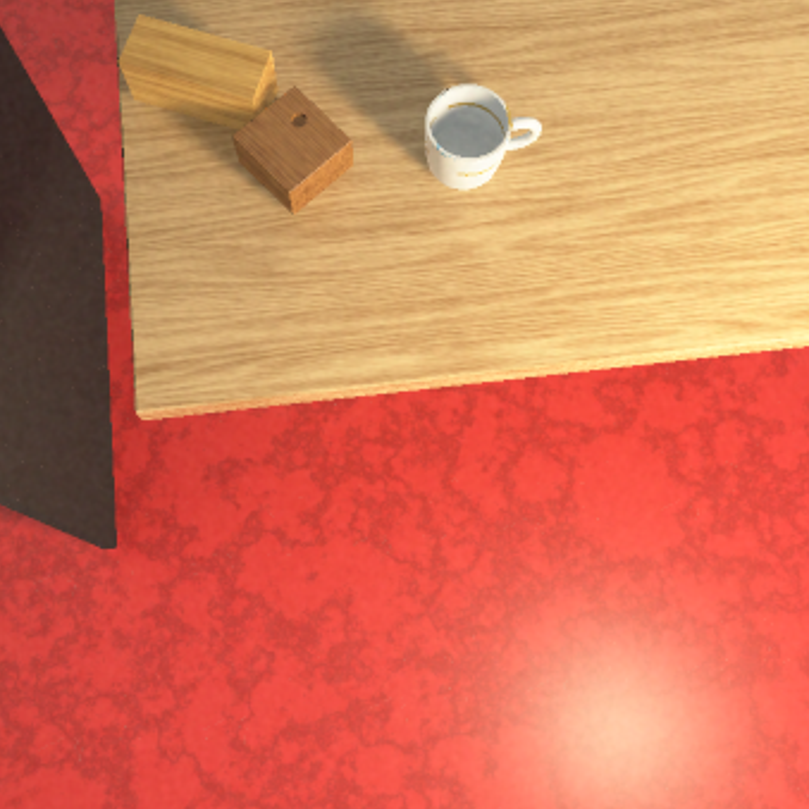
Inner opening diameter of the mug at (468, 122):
3 in
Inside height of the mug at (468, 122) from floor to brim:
2 in
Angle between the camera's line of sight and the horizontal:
75°
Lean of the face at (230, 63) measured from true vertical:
90°
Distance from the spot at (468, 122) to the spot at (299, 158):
6 in
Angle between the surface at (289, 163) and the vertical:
90°
